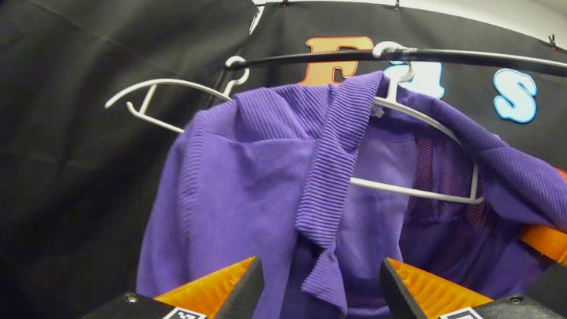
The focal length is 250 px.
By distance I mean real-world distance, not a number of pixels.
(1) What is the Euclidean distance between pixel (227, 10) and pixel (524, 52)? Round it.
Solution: About 134 cm
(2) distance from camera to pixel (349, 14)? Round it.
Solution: About 88 cm
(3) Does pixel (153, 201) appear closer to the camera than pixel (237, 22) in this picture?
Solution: Yes
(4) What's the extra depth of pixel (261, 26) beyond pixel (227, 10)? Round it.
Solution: About 14 cm
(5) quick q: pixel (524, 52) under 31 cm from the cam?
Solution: No
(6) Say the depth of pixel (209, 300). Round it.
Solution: About 10 cm
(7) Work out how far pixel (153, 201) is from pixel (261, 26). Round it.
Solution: About 100 cm
